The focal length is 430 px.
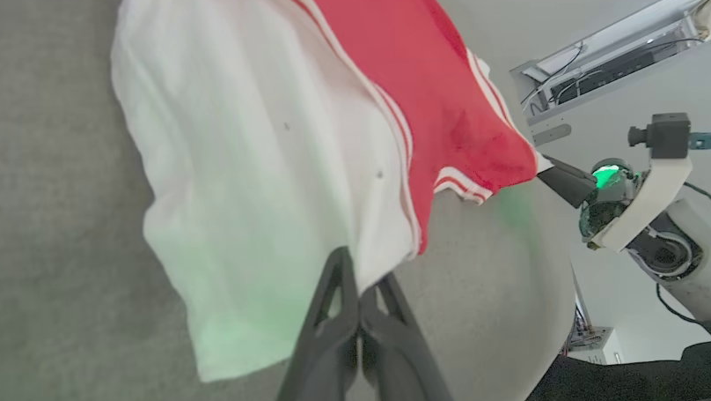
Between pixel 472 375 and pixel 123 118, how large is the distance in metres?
0.300

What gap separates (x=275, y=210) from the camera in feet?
0.444

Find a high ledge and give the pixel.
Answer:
(616, 60)

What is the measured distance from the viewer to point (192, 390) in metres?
0.165

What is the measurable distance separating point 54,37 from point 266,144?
99mm

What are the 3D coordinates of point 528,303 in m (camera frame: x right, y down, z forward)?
(0.185, 0.111, 0.466)

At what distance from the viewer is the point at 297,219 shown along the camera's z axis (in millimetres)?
133

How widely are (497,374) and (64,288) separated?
0.337 meters

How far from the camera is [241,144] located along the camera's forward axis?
14.0cm

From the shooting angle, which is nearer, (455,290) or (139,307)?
(139,307)

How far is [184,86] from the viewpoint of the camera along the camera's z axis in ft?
0.498

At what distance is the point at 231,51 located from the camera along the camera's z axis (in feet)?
0.490

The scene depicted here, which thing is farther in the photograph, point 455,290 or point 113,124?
point 455,290

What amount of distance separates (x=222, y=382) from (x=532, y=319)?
14.95 inches

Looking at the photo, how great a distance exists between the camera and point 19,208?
0.137m

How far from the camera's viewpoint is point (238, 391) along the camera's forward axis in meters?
0.179

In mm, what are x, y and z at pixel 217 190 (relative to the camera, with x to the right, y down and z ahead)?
(-46, -3, 144)
